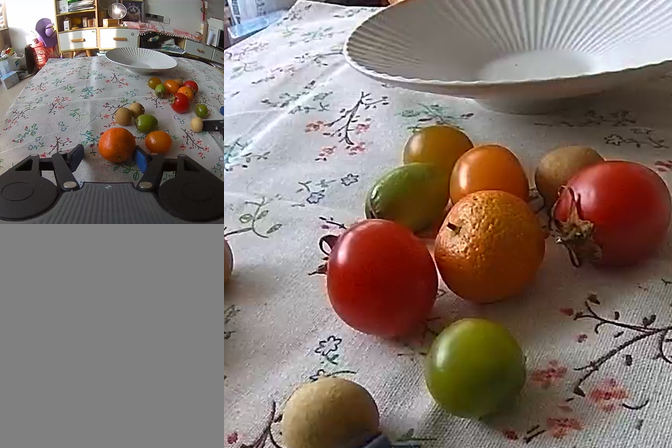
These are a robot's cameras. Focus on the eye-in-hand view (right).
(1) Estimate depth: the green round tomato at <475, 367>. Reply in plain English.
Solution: The green round tomato at <475, 367> lies at roughly 14.8 cm from the camera.
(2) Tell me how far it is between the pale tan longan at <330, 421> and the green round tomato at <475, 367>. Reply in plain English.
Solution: distance from the pale tan longan at <330, 421> to the green round tomato at <475, 367> is roughly 4.1 cm
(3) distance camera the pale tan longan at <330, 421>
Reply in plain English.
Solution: The pale tan longan at <330, 421> is at a depth of 14.5 cm.
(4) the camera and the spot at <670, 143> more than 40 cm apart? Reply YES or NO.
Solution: NO.
